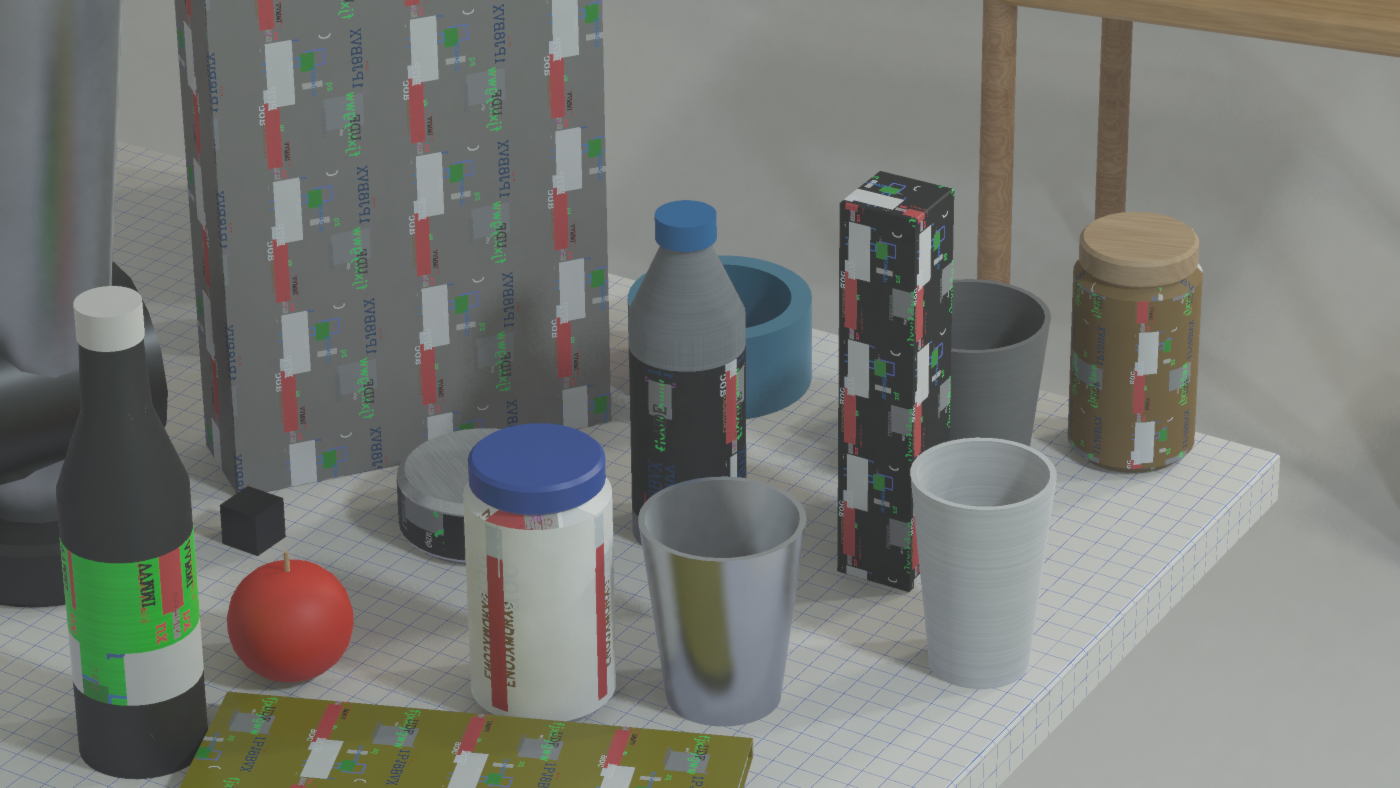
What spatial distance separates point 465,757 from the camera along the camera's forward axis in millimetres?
2043

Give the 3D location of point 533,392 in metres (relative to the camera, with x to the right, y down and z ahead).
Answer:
(-0.086, -0.001, 2.313)

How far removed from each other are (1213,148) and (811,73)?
1.405 feet

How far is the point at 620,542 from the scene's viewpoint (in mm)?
2232

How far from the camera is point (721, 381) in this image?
217.6 centimetres

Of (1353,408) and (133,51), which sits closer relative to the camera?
(1353,408)

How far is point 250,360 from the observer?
2241 mm

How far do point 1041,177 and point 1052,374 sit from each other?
398 millimetres

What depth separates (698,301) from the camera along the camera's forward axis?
2159mm

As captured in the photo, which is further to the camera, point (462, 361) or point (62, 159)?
point (462, 361)

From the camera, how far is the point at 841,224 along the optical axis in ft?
6.930

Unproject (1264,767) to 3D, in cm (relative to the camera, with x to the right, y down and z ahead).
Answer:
(42.9, 28.4, 339.7)

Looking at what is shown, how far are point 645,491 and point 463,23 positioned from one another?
247 mm

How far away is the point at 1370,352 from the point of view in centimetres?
398.1

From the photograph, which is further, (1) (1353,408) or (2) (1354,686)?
(1) (1353,408)

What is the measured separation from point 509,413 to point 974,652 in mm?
332

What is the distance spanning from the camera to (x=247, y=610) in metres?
2.094
